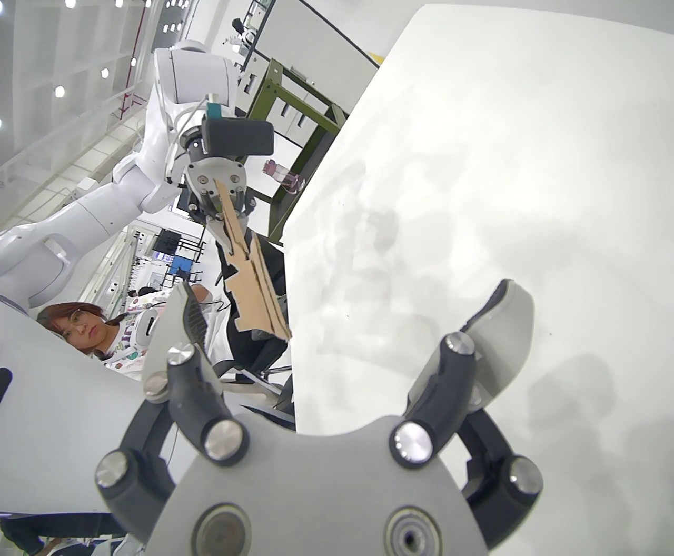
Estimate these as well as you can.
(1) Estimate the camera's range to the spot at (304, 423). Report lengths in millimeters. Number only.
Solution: 405
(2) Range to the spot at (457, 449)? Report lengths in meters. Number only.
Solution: 0.200
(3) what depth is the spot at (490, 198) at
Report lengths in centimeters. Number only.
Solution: 24.0
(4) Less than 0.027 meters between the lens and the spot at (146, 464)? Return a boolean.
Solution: False
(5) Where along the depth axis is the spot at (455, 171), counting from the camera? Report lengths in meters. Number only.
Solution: 0.284
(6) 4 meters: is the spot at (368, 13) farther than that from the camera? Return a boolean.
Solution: False
